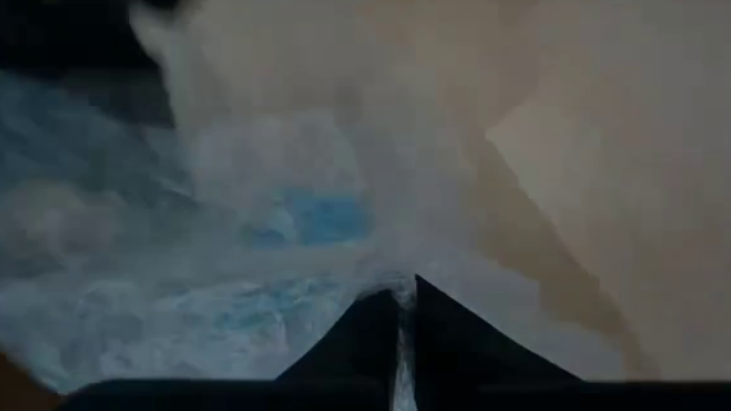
- Distance, the surface at (375,28) to the surface at (210,371)?
[A] 21.0 cm
[B] 10.7 cm
- A
- Which of these is closer to the viewer: the surface at (586,269) or the surface at (301,72)?
[A] the surface at (301,72)
[B] the surface at (586,269)
- B
- What's the distance from my viewpoint to the surface at (342,100)?
[A] 14.1 cm
[B] 46.3 cm
[C] 25.6 cm
- C
- The surface at (375,28) — depth?
[A] 35.4 cm
[B] 24.9 cm
[C] 17.5 cm
- B
